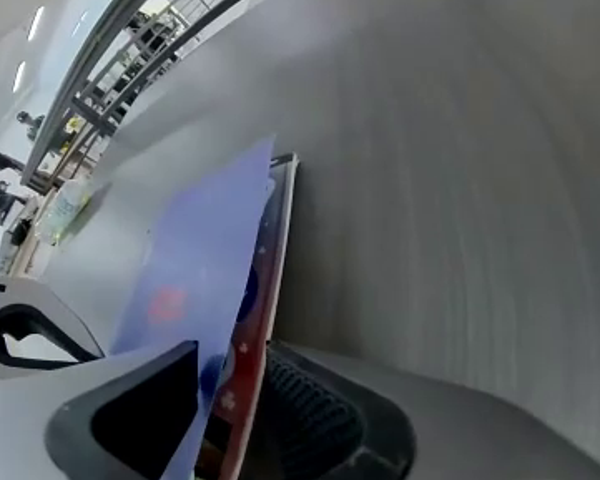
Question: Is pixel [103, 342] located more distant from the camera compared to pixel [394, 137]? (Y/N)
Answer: Y

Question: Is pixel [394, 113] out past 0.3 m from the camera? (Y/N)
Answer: N

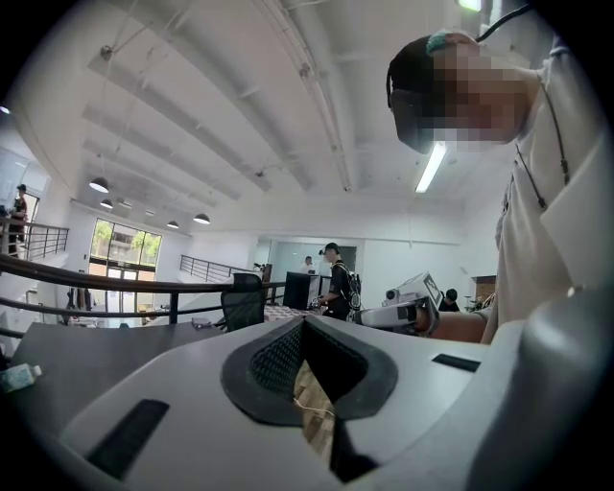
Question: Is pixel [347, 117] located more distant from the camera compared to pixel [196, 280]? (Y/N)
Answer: N

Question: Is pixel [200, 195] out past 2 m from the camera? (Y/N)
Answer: Y

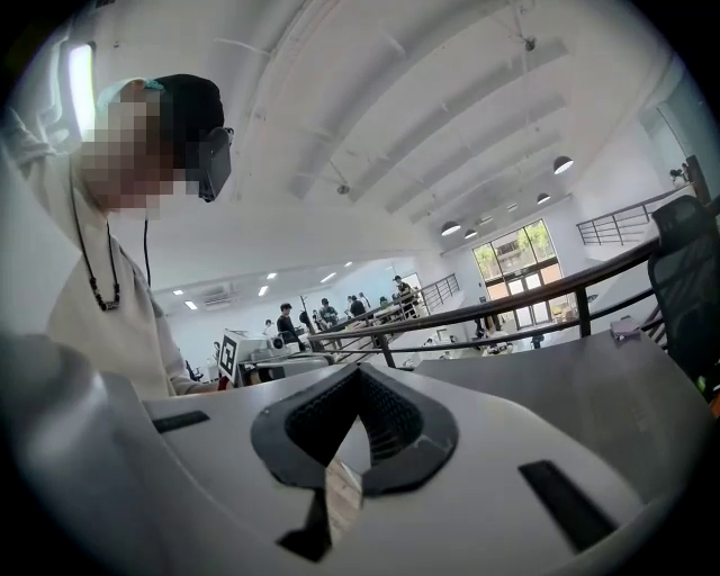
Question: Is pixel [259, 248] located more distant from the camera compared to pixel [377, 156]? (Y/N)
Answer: N

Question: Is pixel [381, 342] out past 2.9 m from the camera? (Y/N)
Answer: N

